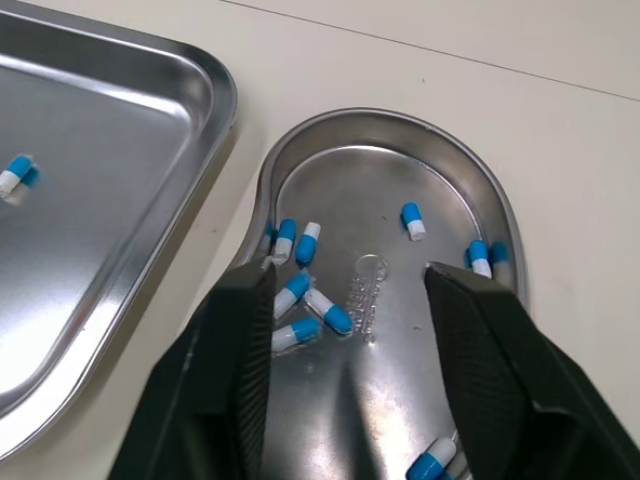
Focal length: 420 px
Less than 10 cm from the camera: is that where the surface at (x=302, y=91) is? No.
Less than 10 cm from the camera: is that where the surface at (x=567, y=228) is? No.
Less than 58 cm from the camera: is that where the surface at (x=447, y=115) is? Yes.
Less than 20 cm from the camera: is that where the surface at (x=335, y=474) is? Yes.
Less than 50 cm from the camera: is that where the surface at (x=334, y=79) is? Yes.
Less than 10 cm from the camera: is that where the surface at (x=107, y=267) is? No.
